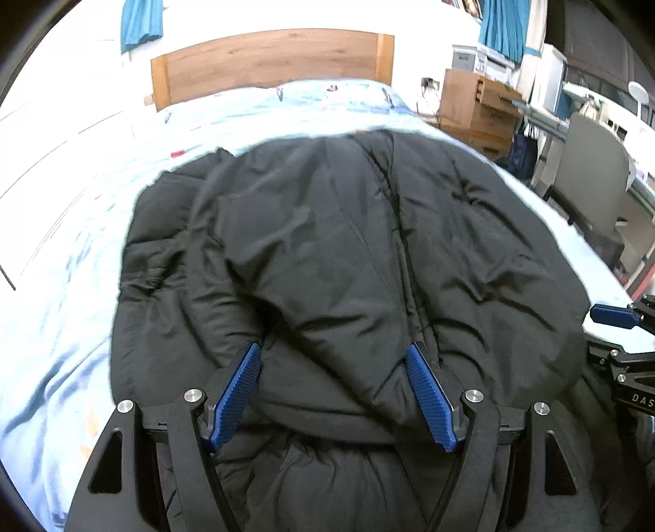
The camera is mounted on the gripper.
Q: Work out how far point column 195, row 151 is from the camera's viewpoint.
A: Approximately 55.3 centimetres.
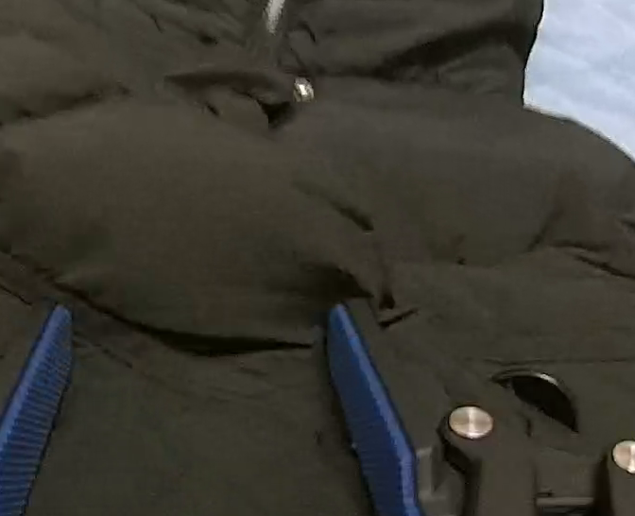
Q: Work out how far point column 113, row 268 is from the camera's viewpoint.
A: Approximately 12.4 centimetres.
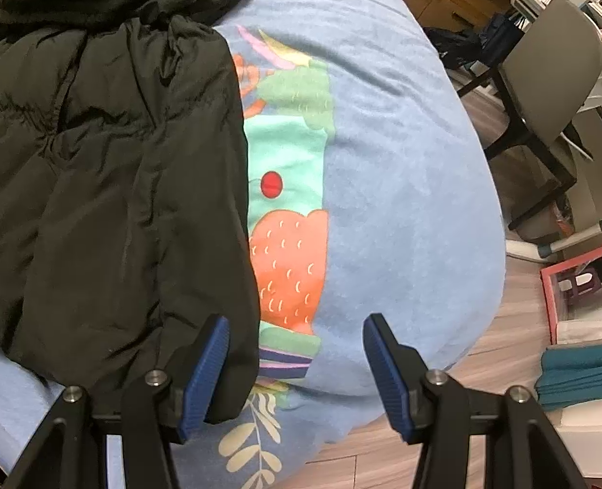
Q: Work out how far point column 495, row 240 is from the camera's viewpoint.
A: Approximately 31.4 centimetres.
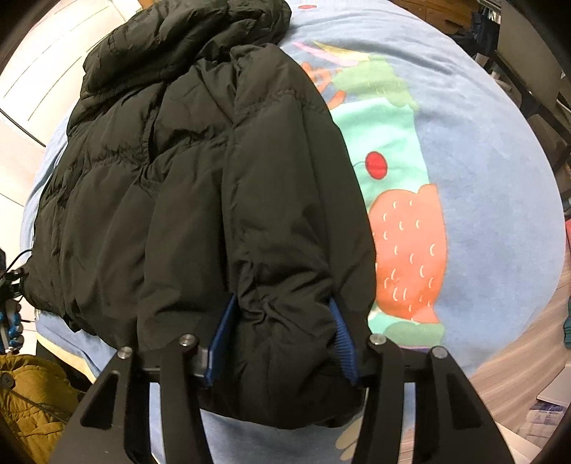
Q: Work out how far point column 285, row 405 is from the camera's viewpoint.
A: Approximately 8.1 centimetres.
